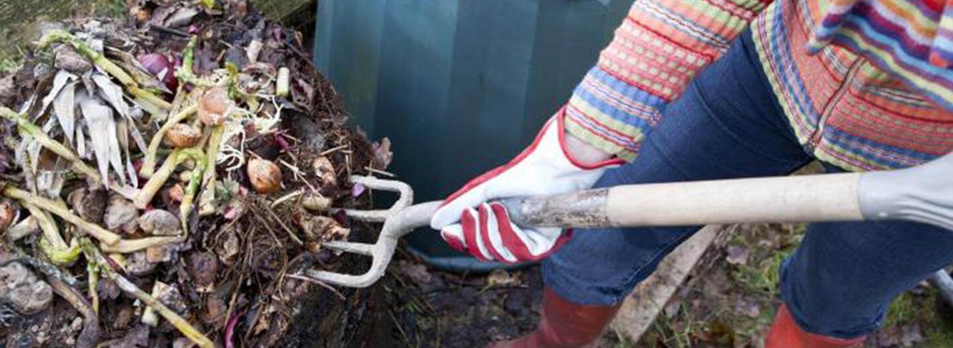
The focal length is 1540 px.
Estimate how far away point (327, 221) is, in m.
1.985
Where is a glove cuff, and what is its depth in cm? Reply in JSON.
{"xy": [565, 150], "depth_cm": 165.9}
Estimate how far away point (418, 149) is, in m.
2.411
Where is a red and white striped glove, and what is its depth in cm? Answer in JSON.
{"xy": [510, 181], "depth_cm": 171.1}
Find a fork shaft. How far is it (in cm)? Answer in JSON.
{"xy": [697, 202], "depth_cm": 156.0}
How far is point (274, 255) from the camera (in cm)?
192.6
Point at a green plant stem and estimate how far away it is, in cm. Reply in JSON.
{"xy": [103, 65], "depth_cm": 192.3}
